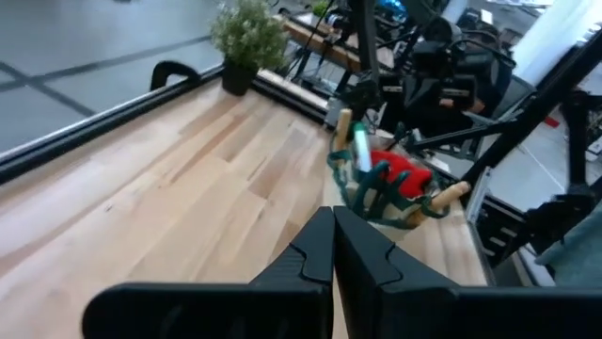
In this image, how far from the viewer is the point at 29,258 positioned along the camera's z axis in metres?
0.31

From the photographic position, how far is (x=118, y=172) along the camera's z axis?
438mm

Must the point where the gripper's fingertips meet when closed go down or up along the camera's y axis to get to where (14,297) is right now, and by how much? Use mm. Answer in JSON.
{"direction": "down", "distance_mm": 97}

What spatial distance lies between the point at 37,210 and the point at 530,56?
4.74 metres

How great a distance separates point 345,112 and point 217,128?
11.08 inches

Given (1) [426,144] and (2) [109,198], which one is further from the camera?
(1) [426,144]

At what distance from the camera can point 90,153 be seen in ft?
1.46

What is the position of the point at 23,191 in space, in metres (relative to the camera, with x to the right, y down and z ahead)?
(-0.335, 0.023, 0.360)

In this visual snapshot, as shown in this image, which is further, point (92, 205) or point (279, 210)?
point (279, 210)

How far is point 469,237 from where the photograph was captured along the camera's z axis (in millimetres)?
700

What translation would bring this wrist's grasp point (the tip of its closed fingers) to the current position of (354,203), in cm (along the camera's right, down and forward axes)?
(6.2, 2.6, 32.5)

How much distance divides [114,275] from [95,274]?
0.70 inches

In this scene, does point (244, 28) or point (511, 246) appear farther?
point (511, 246)

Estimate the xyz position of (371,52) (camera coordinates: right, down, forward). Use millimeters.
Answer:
(170, -301, 760)

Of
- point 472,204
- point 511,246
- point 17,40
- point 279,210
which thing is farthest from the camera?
point 17,40

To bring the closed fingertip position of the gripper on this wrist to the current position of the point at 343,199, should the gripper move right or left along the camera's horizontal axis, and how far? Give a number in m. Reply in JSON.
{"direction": "right", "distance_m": 0.050}

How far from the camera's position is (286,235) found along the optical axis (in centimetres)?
47.9

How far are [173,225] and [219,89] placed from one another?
44.7 cm

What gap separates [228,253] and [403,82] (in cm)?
47.0

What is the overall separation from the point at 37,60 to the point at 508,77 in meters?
3.30

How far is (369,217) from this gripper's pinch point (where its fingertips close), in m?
0.34

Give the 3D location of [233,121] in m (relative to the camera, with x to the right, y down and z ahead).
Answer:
(-0.153, -0.111, 0.673)

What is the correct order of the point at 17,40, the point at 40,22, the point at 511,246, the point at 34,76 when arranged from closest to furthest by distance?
1. the point at 511,246
2. the point at 34,76
3. the point at 17,40
4. the point at 40,22

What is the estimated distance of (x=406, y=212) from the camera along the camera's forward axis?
438 mm

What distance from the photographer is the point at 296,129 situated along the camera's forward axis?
2.520ft

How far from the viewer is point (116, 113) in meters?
0.51

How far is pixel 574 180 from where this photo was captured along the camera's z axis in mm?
818
